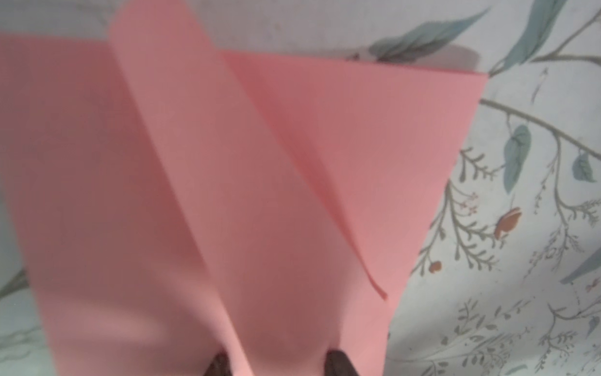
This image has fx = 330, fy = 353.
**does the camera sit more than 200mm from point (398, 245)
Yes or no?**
No

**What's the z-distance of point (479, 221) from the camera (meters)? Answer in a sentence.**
From the viewpoint of this photo, point (479, 221) is 0.112m away.

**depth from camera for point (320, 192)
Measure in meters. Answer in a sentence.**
The camera sees point (320, 192) at a depth of 0.075m.

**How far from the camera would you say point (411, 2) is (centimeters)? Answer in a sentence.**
Seen from the camera, point (411, 2) lies at a depth of 6.5cm.

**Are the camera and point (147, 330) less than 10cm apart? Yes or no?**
Yes

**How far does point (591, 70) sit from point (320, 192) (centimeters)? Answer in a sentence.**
A string stretched from point (320, 192) to point (591, 70) would measure 8.7cm.

